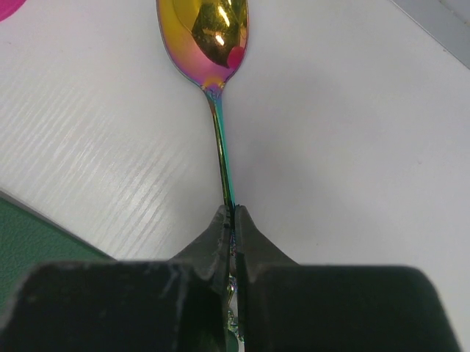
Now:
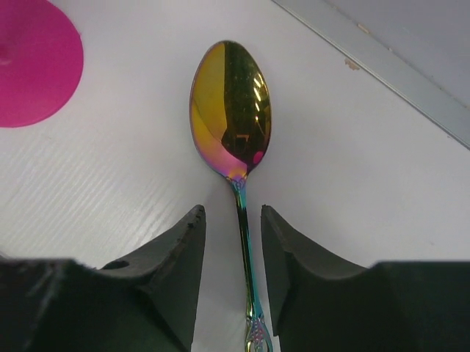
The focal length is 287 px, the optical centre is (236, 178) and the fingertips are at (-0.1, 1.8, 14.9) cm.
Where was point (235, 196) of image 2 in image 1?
[211, 110]
